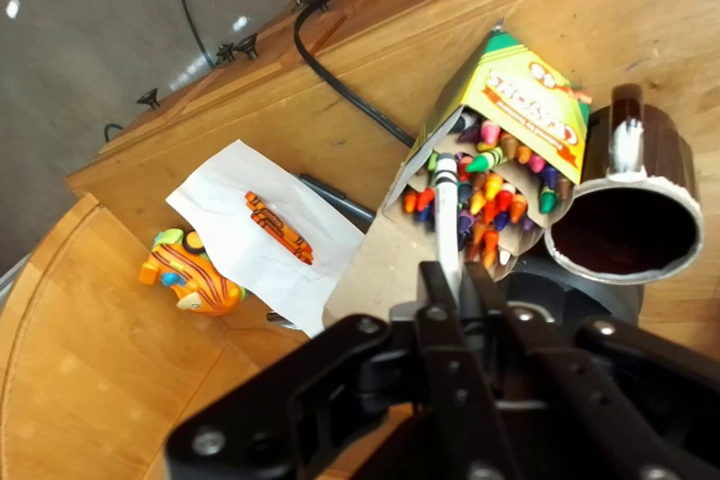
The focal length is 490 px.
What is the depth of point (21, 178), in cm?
235.3
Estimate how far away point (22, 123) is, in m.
2.007
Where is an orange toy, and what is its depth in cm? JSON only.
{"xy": [197, 277], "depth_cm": 55.9}
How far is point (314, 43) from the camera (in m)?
0.383
